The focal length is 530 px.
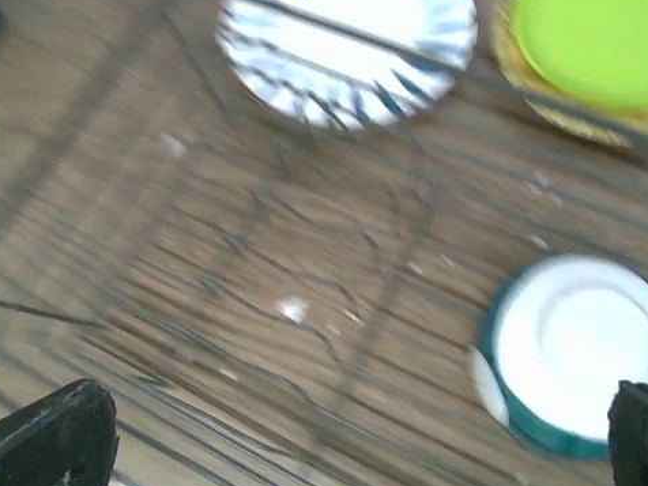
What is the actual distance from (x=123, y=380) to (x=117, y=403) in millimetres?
15

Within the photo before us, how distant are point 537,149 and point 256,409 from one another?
268mm

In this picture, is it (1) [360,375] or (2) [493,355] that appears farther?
(1) [360,375]

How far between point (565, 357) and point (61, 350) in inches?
12.60

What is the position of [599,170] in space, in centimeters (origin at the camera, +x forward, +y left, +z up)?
(36.9, -19.9, 5.2)

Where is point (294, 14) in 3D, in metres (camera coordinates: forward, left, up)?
(0.433, 0.024, 0.189)

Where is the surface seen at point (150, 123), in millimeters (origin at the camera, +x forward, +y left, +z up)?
(427, 138, 96)

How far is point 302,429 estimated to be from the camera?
1.110 feet

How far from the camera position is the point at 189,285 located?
37.8 cm

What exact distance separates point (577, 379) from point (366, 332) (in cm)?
13.9

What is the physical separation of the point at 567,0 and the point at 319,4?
200 mm

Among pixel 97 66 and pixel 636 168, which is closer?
pixel 636 168

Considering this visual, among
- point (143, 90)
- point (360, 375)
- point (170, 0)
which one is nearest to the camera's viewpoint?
point (360, 375)

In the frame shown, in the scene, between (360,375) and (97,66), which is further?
(97,66)

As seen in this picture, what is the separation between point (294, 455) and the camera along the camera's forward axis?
33.4 centimetres

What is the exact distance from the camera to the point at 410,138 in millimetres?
395

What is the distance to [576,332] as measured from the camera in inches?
10.05

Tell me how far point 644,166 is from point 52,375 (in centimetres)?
43.7

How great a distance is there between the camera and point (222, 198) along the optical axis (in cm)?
39.8

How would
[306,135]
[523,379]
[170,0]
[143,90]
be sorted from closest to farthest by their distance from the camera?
[523,379]
[306,135]
[143,90]
[170,0]

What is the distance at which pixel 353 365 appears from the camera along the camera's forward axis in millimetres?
347

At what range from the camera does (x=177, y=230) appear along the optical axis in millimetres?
393

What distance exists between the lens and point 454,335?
34.5cm
